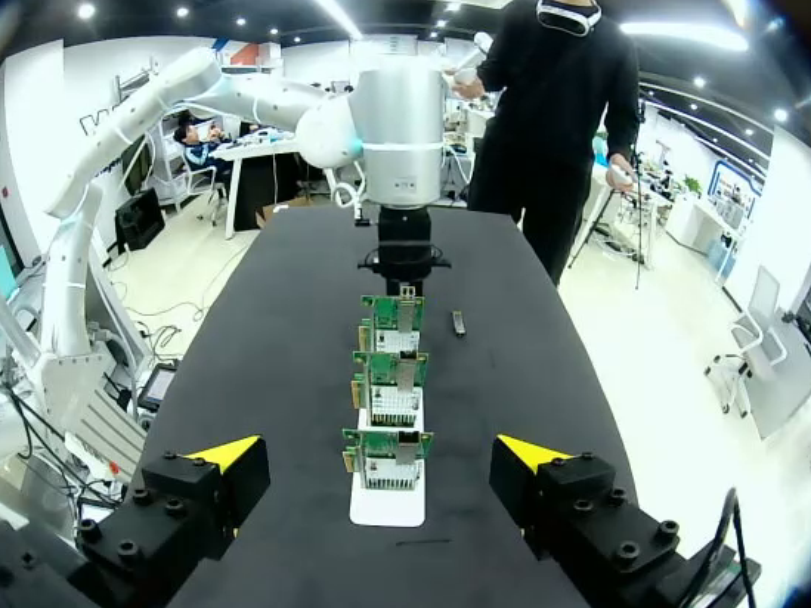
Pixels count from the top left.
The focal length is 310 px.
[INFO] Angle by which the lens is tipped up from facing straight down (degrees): 49
